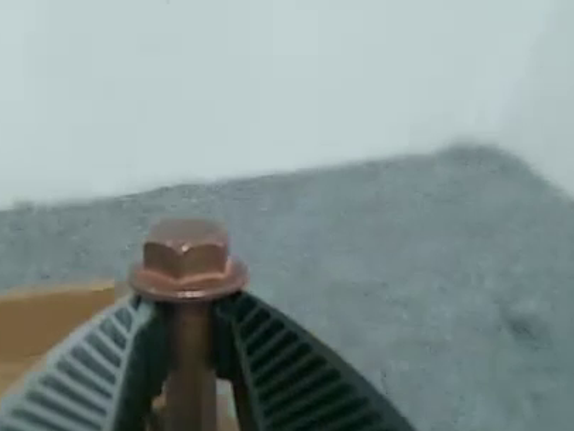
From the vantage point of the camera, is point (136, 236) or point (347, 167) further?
point (347, 167)

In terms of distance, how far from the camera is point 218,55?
1.468 feet

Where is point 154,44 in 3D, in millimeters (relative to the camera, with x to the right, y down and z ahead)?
(-86, -112, 412)

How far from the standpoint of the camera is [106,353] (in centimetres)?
10.1

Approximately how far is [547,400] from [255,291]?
186 millimetres

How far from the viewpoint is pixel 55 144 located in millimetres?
409

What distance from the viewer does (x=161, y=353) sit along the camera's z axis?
11.5 cm

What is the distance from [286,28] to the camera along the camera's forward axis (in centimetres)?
47.0

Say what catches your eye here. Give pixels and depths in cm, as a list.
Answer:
- bolt [187,263]: 11.3 cm

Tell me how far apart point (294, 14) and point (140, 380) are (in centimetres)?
40.4

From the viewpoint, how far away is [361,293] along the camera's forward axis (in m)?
0.434

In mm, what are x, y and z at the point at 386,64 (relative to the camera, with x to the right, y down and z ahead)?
(86, -130, 556)

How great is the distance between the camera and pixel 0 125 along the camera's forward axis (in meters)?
0.380

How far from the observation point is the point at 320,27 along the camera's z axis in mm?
488

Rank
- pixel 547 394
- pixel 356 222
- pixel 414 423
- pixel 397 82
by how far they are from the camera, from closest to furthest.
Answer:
pixel 414 423 → pixel 547 394 → pixel 356 222 → pixel 397 82

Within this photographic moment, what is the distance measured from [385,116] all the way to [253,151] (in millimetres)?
147

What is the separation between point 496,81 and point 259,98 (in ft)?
0.992

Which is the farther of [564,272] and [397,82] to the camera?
[397,82]
